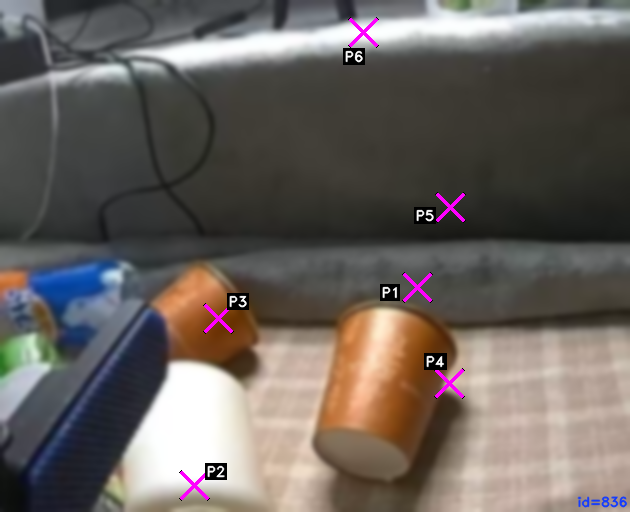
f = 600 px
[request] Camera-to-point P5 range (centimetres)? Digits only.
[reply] 43.6
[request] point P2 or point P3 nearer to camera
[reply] point P2
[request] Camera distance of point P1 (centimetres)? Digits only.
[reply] 42.4
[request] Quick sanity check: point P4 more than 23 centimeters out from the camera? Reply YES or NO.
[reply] YES
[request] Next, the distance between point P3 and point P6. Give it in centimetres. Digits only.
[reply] 22.8
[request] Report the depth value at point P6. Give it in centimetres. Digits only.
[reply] 41.2
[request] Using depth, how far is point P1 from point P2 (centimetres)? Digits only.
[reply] 22.9
